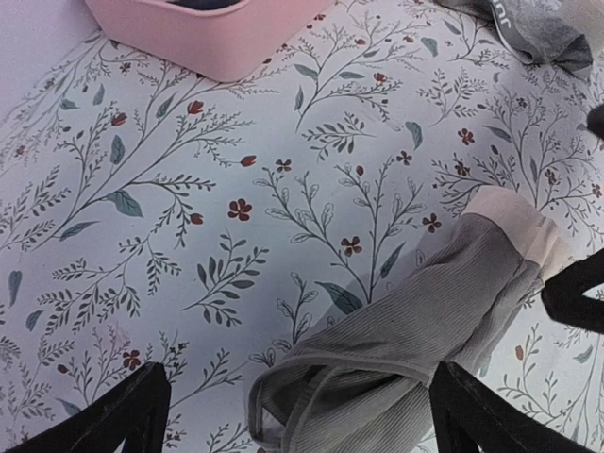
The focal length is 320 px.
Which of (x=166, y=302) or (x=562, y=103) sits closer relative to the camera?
(x=166, y=302)

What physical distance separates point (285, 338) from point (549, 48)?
1.507 ft

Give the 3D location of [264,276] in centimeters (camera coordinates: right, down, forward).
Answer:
(-2.2, 3.5, 20.3)

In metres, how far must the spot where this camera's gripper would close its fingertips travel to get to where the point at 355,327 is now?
0.085

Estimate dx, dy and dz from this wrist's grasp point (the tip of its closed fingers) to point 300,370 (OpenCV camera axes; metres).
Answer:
(0.000, 0.033, 0.076)

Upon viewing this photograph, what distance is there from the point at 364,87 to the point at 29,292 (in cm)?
33.2

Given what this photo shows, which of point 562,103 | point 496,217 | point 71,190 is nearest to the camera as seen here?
point 496,217

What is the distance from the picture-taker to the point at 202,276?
0.664 ft

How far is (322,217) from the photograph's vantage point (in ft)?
0.715

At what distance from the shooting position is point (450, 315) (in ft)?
0.556

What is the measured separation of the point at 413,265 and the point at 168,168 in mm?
192

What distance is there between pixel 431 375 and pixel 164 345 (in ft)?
0.538

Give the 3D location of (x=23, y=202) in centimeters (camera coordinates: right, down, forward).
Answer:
(-25.3, -1.8, 22.0)

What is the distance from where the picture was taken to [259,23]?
0.216 metres

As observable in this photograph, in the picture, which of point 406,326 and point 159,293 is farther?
point 159,293

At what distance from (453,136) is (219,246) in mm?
207

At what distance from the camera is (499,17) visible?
29.2cm

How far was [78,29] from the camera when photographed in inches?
11.20

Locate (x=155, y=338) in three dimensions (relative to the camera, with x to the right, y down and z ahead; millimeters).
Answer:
(-94, 76, 187)

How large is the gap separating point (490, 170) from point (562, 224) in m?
0.087

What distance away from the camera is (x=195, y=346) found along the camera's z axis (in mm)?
186

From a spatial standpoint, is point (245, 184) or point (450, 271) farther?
point (245, 184)

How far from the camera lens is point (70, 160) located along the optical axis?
234mm

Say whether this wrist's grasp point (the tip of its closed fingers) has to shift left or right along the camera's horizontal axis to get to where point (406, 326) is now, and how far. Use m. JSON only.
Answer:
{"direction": "right", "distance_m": 0.061}

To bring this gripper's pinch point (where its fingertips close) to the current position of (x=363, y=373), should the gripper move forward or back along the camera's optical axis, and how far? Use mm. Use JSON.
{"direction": "forward", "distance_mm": 73}

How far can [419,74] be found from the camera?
0.270 metres

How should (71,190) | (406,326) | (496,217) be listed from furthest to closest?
(71,190), (496,217), (406,326)
